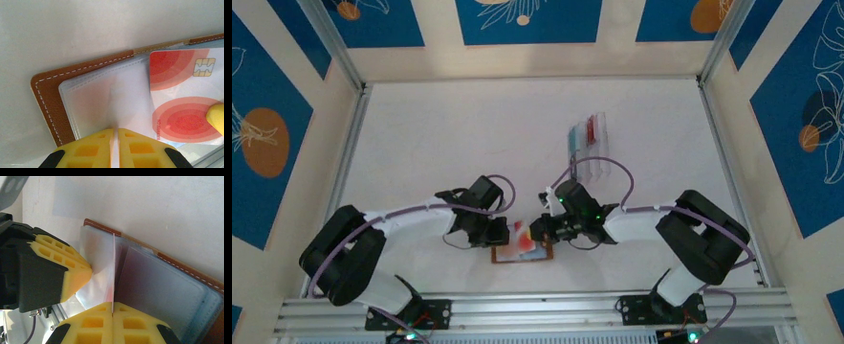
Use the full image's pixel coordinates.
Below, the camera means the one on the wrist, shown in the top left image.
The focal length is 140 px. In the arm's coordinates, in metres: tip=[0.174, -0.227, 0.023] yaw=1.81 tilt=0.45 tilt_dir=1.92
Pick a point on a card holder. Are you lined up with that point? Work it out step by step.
Card holder: pixel (87, 101)
Spot straight below the gripper: (109, 127)
Error right in the image ≈ -0.016 m
Error up in the image ≈ 0.031 m
Image right, in the arm's axes = (cos(yaw), sin(yaw)) = (cos(1.81), sin(1.81)) = (-0.237, 0.972)
Image up, in the arm's axes = (-sin(yaw), cos(yaw)) = (-0.972, -0.237)
Move = error right × image right + error up × image up = -0.016 × (-0.237, 0.972) + 0.031 × (-0.972, -0.237) = (-0.026, -0.023) m
Target = tip + move = (0.174, -0.227) + (-0.026, -0.023) = (0.148, -0.250) m
Length of the move = √((-0.026)² + (-0.023)²) = 0.035 m
Lined up (within 0.02 m)? 0.035 ≥ 0.02, so no
